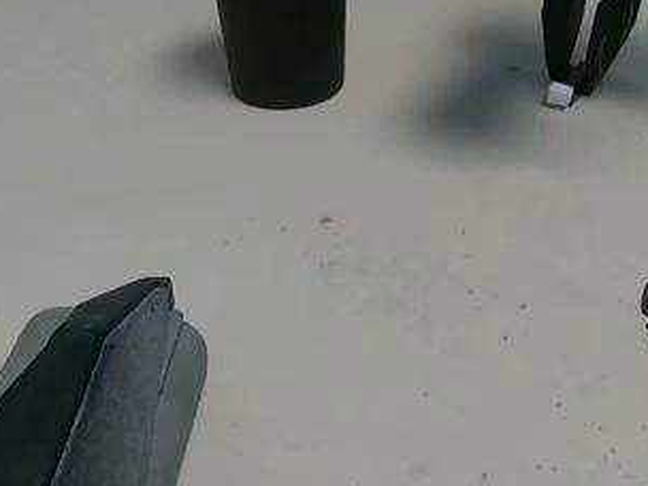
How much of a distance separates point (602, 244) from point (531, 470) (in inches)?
4.35

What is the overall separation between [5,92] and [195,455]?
0.28 meters

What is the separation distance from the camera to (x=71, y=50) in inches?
19.31

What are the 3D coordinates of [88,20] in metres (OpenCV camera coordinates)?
(-0.150, -0.142, 0.529)

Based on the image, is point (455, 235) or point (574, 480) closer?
point (574, 480)

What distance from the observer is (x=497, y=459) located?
9.12 inches

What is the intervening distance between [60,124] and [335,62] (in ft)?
0.46

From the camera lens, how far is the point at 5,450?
0.259 feet

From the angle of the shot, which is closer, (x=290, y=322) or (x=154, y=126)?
(x=290, y=322)

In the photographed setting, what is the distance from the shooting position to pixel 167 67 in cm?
46.3

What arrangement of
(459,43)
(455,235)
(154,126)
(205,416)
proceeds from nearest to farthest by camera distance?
(205,416), (455,235), (154,126), (459,43)

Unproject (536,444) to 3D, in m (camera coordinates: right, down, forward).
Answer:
(0.059, 0.056, 0.235)

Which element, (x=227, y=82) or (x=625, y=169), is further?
(x=227, y=82)

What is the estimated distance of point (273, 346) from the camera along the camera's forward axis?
0.900ft

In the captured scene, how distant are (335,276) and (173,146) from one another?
126mm

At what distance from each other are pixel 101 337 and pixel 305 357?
177mm

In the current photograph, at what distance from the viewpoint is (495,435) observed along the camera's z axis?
0.24 metres

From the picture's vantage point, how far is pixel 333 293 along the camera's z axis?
0.29 metres

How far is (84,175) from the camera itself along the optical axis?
370 millimetres

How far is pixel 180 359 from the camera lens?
0.804 ft

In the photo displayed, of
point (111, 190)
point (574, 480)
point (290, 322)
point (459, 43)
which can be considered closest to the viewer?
point (574, 480)

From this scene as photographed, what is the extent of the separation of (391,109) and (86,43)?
0.20 meters

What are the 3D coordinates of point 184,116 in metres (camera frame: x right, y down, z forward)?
(-0.069, -0.063, 0.413)
